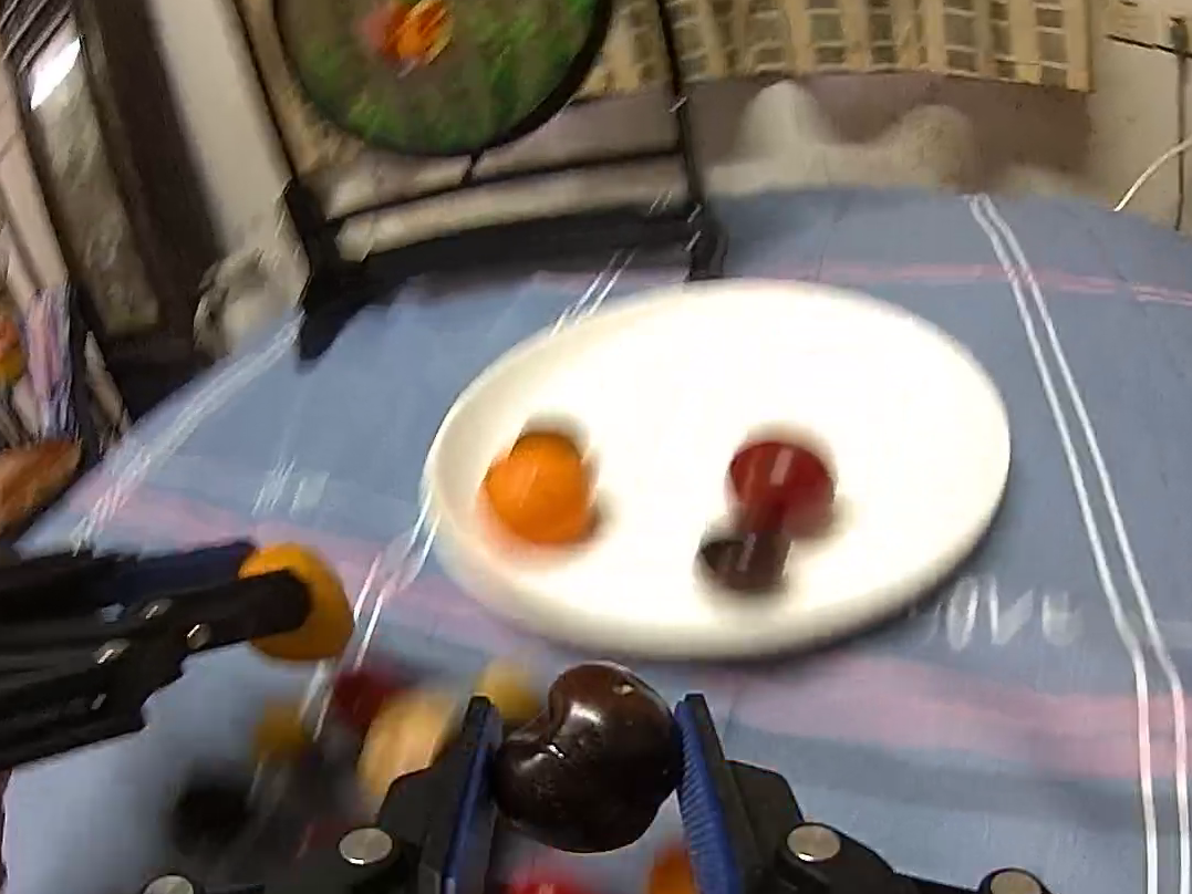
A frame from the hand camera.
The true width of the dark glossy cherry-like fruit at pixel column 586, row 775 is 1.3in.
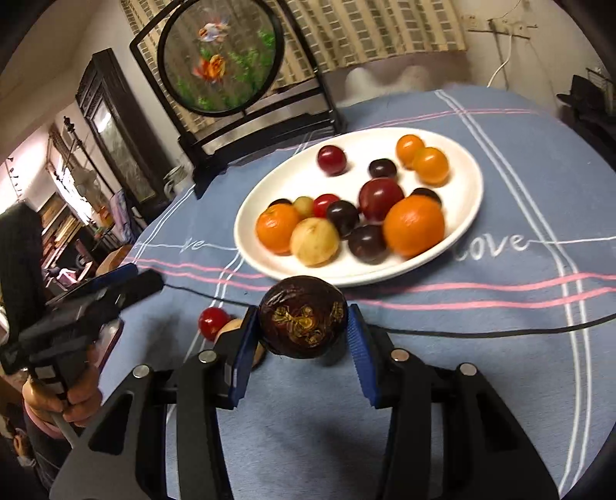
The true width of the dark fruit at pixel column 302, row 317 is 1.7in.
